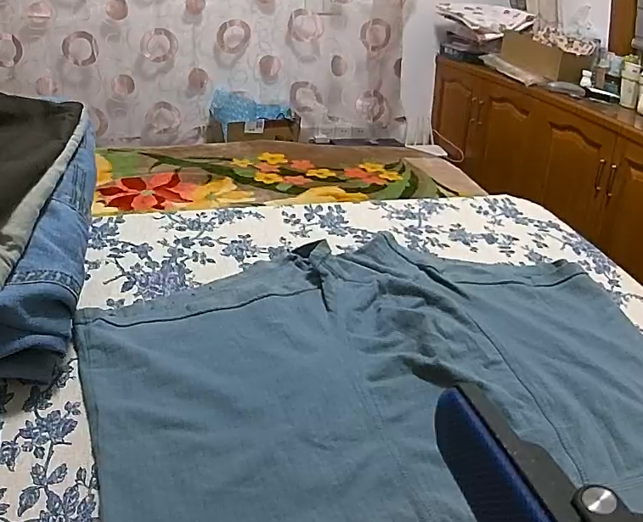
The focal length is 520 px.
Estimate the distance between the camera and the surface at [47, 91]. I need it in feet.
6.2
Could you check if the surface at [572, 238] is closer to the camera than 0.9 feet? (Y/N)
N.
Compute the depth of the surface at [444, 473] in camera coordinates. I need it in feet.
0.9
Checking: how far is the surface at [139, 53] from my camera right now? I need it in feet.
6.4
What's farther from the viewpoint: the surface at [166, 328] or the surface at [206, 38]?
surface at [206, 38]
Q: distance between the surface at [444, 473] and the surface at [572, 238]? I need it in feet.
1.3
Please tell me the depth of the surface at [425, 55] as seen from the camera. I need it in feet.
7.7
